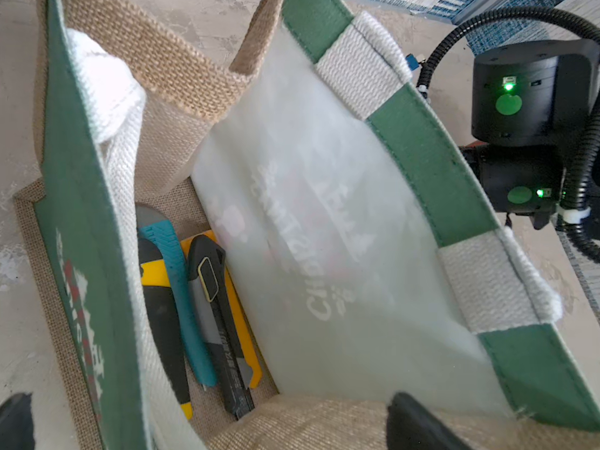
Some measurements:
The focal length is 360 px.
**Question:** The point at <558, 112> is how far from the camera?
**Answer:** 307 millimetres.

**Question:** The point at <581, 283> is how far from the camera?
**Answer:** 813 millimetres.

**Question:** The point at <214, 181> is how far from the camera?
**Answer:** 315 millimetres.

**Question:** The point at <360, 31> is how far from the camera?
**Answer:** 184 millimetres.

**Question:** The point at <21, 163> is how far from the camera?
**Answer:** 264 millimetres.

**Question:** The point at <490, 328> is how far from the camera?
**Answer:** 184 millimetres.

